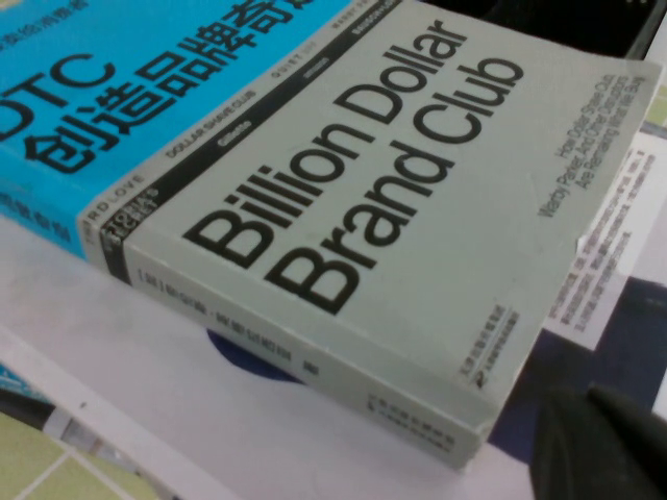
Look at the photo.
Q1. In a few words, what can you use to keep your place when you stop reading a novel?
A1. A bookmark or slip of paper

Q2. What's the camera depth reading for the white book @ x=210, y=418?
A2. 160 millimetres

Q3. Depth of the surface at x=297, y=352 from the viewer?
A3. 159 millimetres

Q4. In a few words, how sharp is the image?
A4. Slightly soft and grainy

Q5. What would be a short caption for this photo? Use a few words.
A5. A paperback lying on a cluttered surface

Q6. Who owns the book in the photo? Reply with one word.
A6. Unknown

